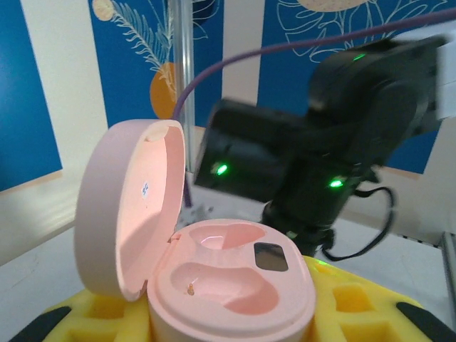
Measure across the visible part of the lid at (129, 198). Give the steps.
Physical size: about 3.9 cm
Endpoints: (108, 295), (147, 120)
Size in the image = sqrt((147 - 108)^2 + (295 - 120)^2) = 179 px
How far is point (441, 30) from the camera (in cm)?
18.1
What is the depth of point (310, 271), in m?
0.08
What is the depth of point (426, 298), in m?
0.47
